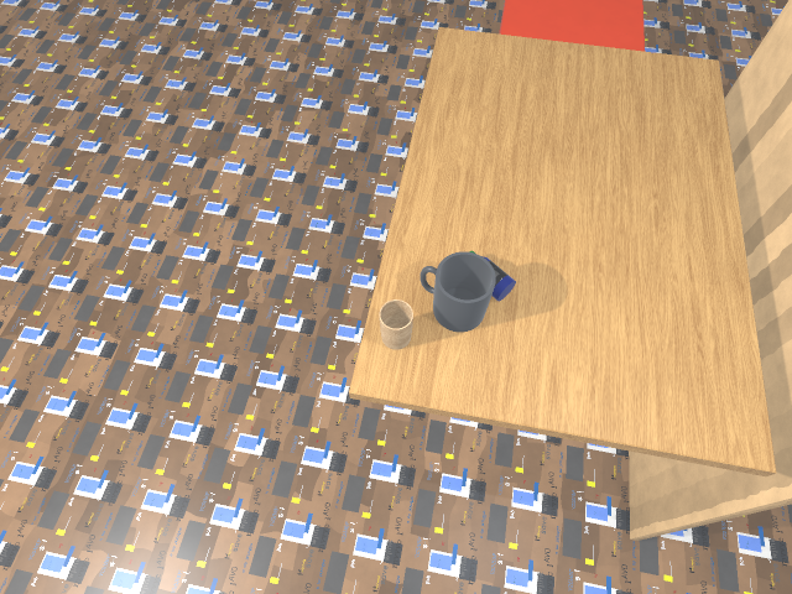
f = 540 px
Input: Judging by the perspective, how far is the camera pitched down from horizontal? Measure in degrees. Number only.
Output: 61
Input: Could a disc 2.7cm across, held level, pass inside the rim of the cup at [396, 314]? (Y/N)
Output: Y.
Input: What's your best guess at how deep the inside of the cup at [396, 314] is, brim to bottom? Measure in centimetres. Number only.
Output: 7.5
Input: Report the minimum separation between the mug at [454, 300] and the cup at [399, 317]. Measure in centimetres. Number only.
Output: 4.5
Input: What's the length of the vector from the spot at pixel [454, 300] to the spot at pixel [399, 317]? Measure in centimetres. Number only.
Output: 11.5
